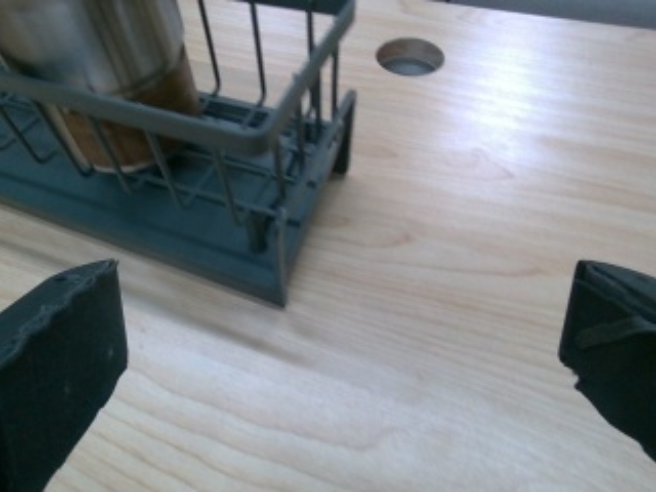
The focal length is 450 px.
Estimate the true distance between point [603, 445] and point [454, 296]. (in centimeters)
8.1 centimeters
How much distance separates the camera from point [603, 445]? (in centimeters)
17.9 centimeters
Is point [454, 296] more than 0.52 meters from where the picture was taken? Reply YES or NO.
NO
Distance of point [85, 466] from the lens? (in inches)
6.8 inches
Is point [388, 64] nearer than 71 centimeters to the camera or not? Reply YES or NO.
YES
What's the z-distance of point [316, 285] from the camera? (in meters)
0.220 meters
